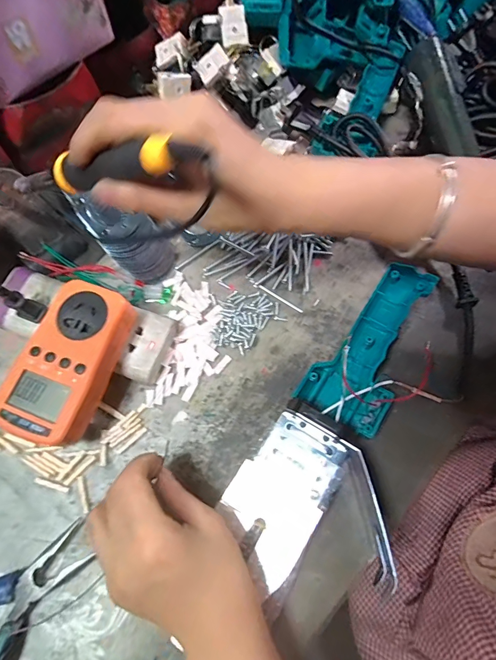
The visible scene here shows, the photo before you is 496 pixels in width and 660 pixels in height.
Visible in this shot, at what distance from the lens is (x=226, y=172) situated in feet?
0.703

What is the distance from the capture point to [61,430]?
0.930 feet

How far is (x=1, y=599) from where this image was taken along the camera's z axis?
272 millimetres

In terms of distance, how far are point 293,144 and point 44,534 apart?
441 millimetres

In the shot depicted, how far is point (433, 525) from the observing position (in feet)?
1.290

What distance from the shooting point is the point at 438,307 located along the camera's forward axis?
375 mm

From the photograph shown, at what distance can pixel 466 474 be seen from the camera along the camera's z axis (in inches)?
16.33

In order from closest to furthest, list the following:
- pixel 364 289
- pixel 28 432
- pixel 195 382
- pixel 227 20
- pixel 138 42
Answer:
pixel 28 432
pixel 195 382
pixel 364 289
pixel 227 20
pixel 138 42

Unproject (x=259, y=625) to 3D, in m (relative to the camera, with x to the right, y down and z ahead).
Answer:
(0.007, 0.182, 0.235)

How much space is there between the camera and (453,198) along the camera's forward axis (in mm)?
250

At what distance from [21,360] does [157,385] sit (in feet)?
0.361

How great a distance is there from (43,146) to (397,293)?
1.385ft

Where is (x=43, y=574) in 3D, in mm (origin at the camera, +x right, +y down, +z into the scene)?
(-155, 185, 289)

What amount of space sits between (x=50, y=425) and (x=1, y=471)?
0.293ft

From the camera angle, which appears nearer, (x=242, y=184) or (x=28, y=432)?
(x=242, y=184)

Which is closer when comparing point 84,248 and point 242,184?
point 242,184

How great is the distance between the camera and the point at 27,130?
0.411 meters

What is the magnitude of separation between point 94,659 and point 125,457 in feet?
0.450

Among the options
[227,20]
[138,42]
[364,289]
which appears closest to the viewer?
[364,289]

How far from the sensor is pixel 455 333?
0.366m

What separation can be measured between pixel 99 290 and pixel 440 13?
0.493 meters

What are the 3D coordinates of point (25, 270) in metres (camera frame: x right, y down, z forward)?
(-0.215, -0.057, 0.369)
